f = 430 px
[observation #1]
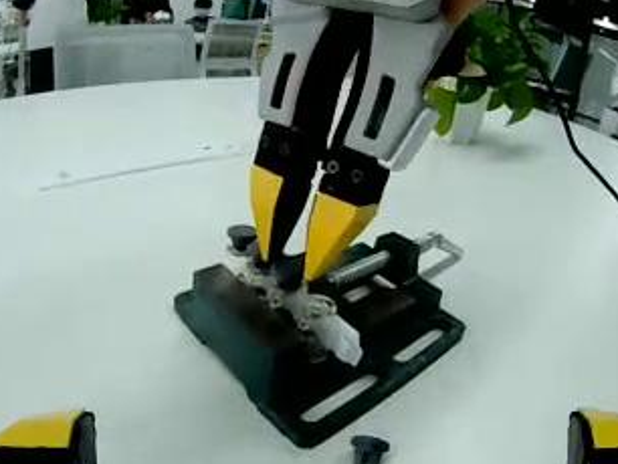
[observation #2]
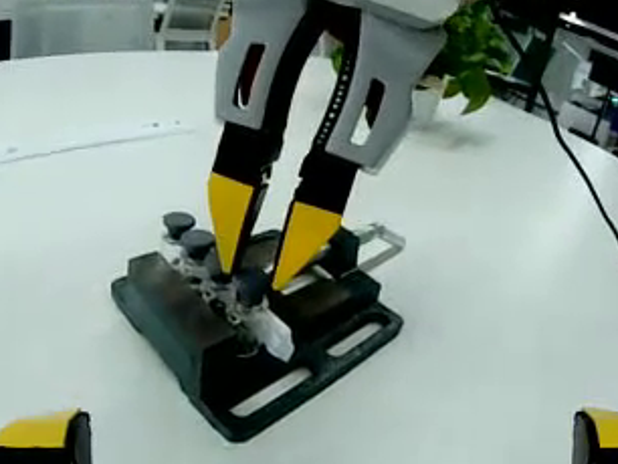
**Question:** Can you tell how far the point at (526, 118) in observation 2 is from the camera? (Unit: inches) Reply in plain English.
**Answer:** The depth is 58.3 inches.

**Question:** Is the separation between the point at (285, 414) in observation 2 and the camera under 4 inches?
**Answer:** no

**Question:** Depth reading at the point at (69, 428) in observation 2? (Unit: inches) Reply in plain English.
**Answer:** About 3.6 inches from the camera.

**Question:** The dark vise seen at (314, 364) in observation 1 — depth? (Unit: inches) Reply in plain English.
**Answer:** Maybe 8.2 inches.

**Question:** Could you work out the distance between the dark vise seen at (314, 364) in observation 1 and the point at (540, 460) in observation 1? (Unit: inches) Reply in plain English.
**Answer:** Roughly 5.4 inches.

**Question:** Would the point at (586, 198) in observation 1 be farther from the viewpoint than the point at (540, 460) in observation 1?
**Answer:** yes

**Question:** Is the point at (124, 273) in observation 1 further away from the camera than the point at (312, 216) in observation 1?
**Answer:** yes

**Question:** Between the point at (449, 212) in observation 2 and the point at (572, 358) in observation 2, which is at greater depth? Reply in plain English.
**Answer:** I think the point at (449, 212) in observation 2.

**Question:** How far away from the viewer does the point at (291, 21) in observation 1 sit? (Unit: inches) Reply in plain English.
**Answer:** I'd say 7.1 inches.

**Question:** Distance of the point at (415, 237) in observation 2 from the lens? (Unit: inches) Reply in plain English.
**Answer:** About 16.2 inches.

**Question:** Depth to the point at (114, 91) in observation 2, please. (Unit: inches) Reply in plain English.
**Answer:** Roughly 25.4 inches.

